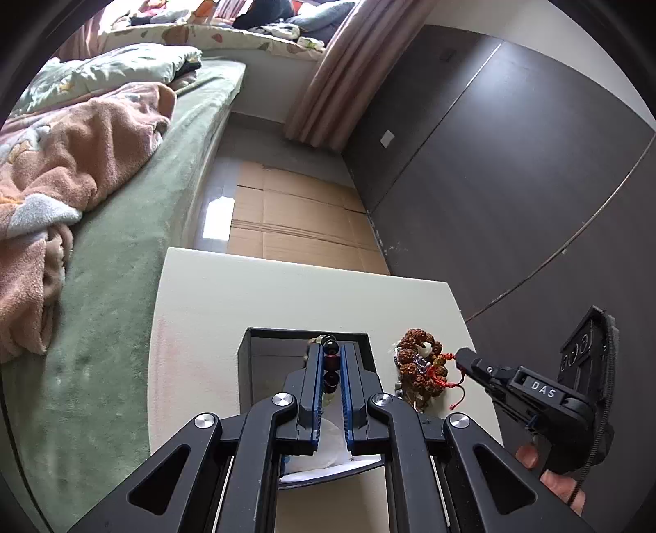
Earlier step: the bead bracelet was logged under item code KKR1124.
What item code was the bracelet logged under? The bracelet was logged under item code KKR1124.
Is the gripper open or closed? The gripper is nearly closed, with its fingertips around a small string of dark beads.
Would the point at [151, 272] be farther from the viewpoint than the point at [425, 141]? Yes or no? no
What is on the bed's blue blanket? The blanket bunched up on the bed is pink, not blue, and it has some white and grey patches.
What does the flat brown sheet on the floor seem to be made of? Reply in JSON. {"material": "cardboard"}
